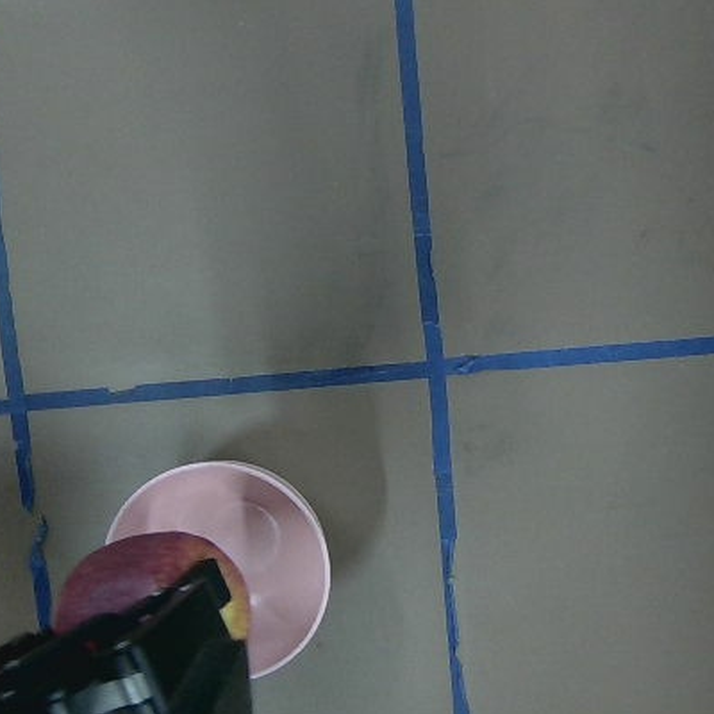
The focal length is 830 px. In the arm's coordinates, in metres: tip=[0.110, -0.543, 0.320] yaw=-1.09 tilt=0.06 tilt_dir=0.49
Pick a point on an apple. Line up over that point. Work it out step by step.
Apple: pixel (136, 566)
Spot straight below the gripper: (462, 432)
Error right in the picture ≈ -0.153 m
Error up in the picture ≈ -0.044 m
Picture right, in the arm's axes = (cos(yaw), sin(yaw)) = (cos(-1.09), sin(-1.09)) = (0.462, -0.887)
Picture up, in the arm's axes = (-sin(yaw), cos(yaw)) = (0.887, 0.462)
Move = error right × picture right + error up × picture up = -0.153 × (0.462, -0.887) + (-0.044) × (0.887, 0.462) = (-0.110, 0.115) m
New position = tip + move = (0.110, -0.543) + (-0.110, 0.115) = (0.000, -0.428) m
Length of the move = √((-0.110)² + 0.115²) = 0.159 m
Lined up already (within 0.02 m)? 0.159 ≥ 0.02, so no
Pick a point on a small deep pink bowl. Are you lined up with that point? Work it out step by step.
Small deep pink bowl: pixel (231, 504)
Spot straight below the gripper: (462, 432)
Error right in the picture ≈ -0.136 m
Error up in the picture ≈ -0.038 m
Picture right, in the arm's axes = (cos(yaw), sin(yaw)) = (cos(-1.09), sin(-1.09)) = (0.462, -0.887)
Picture up, in the arm's axes = (-sin(yaw), cos(yaw)) = (0.887, 0.462)
Move = error right × picture right + error up × picture up = -0.136 × (0.462, -0.887) + (-0.038) × (0.887, 0.462) = (-0.097, 0.103) m
New position = tip + move = (0.110, -0.543) + (-0.097, 0.103) = (0.013, -0.440) m
Length of the move = √((-0.097)² + 0.103²) = 0.141 m
Lined up (within 0.02 m)? 0.141 ≥ 0.02, so no
